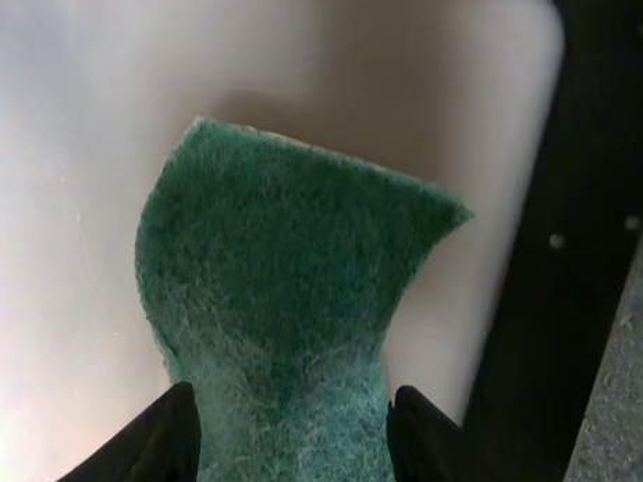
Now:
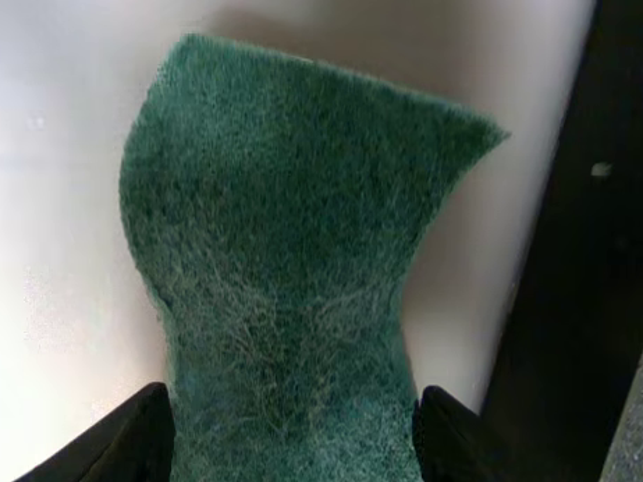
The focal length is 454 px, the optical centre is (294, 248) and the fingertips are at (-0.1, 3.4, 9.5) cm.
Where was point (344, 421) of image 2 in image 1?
[330, 461]
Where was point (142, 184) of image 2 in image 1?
[156, 248]
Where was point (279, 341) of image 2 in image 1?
[273, 389]
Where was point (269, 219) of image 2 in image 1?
[267, 283]
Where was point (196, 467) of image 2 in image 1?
out of view
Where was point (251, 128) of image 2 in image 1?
[253, 204]
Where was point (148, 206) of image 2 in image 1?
[160, 267]
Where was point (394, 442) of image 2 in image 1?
[375, 479]
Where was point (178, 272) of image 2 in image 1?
[185, 324]
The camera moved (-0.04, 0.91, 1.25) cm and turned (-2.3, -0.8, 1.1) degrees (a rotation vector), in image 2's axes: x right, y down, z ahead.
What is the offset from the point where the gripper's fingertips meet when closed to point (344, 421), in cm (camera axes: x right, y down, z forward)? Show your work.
In image 1: (330, 461)
Lens distortion: small
Without the rotation = (330, 461) rotated by (2.3, 0.8, -1.1) degrees = (340, 439)
Parallax in y = 439 - 421 = 18 px
Pixels from centre = 439 - 248 = 191 px
Depth = (focal length · move down - pixels from centre · move ahead) / parallax = (454 · 0.91 - 191 · 1.25) / 18 = (413.14 - 238.75) / 18 = 174.39 / 18 = 9.7 cm
Right of the camera = (x - centre x) · depth / focal length = (344 - 294) · 9.7 / 454 = 1.1 cm
Down from the camera = (y - centre y) · depth / focal length = (421 - 248) · 9.7 / 454 = 3.7 cm
From the fingertips = (right, down, depth) - fingertips = (1.1, 3.7, 9.7) - (-0.1, 3.4, 9.5) = (1.2, 0.3, 0.2) cm
Would closing now pinch that exact spot? yes
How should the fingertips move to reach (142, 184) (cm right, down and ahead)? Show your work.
In image 1: (156, 248)
Lens distortion: small
Without the rotation = (156, 248) rotated by (2.3, 0.8, -1.1) degrees = (163, 232)
Parallax in y = 232 - 184 = 48 px
Pixels from centre = 232 - 248 = -16 px
Depth = (focal length · move down - pixels from centre · move ahead) / parallax = (454 · 0.91 - (-16) · 1.25) / 48 = (413.14 - (-20)) / 48 = 433.14 / 48 = 9.0 cm
Right of the camera = (x - centre x) · depth / focal length = (142 - 294) · 9.0 / 454 = -3.0 cm
Down from the camera = (y - centre y) · depth / focal length = (184 - 248) · 9.0 / 454 = -1.3 cm
From the fingertips = (right, down, depth) - fingertips = (-3.0, -1.3, 9.0) - (-0.1, 3.4, 9.5) = (-2.9, -4.7, -0.5) cm
Would closing now pinch that exact spot? no
